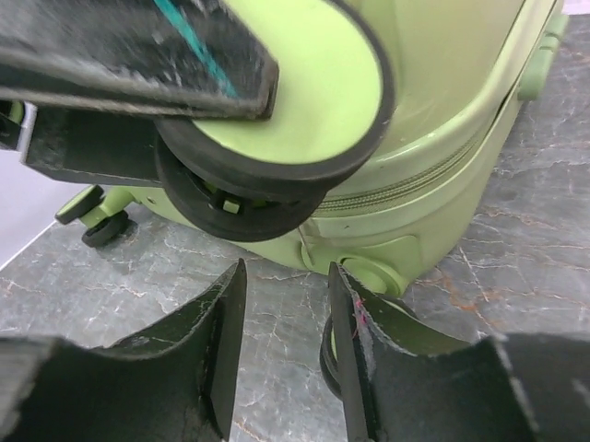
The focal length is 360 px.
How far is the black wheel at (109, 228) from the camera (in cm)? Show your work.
Physical size ≈ 5.0 cm
Edges: (86, 243), (127, 218)
Size in the image = √((127 - 86)² + (243 - 218)²) = 48 px
Depth = focal length · physical size / size in the image = 360 · 5.0 / 48 = 37.5 cm
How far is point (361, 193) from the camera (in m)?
0.158
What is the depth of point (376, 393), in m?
0.068
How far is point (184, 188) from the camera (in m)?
0.098
